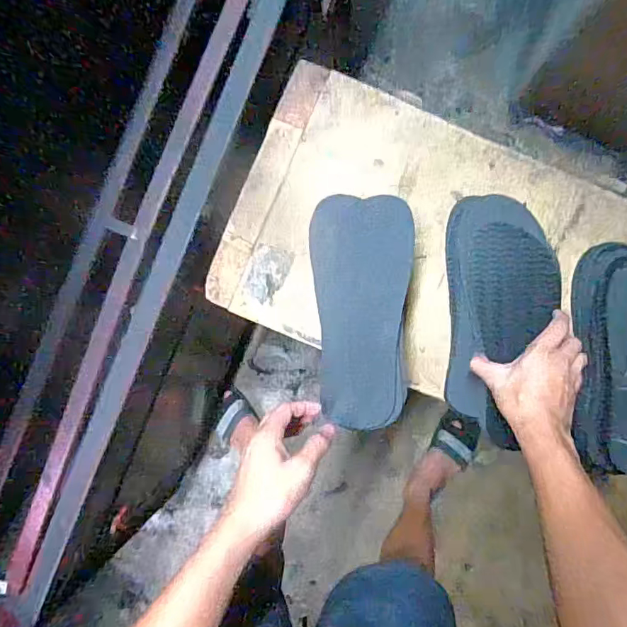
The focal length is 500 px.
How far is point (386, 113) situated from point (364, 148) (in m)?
0.06

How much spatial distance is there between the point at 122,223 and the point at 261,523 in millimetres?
462

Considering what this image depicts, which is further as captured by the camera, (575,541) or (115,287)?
(115,287)

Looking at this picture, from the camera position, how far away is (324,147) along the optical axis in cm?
73.5

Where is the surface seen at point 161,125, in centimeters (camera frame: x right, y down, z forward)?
(-20.3, -25.5, 70.3)

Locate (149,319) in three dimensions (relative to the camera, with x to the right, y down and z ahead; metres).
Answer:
(-0.230, 0.008, 0.732)

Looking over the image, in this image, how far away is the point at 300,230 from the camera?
747mm

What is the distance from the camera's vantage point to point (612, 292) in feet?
2.08

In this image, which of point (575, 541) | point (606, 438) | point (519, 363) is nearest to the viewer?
point (575, 541)

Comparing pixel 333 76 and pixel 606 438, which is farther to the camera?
pixel 333 76

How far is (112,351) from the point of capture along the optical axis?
2.410 feet

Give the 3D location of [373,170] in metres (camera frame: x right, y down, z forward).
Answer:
(0.088, -0.210, 0.734)

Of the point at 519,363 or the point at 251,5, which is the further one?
the point at 251,5

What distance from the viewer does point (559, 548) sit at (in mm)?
413

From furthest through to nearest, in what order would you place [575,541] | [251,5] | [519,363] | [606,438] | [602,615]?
[251,5], [606,438], [519,363], [575,541], [602,615]

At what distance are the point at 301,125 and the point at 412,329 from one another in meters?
0.34

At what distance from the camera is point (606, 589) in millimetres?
369

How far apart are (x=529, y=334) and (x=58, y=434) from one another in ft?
2.19

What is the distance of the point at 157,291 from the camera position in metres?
0.73

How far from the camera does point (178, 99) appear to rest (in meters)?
0.70

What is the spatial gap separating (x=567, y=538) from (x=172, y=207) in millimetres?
617

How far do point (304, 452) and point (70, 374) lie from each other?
1.382 feet

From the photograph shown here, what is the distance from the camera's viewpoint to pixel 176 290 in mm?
744
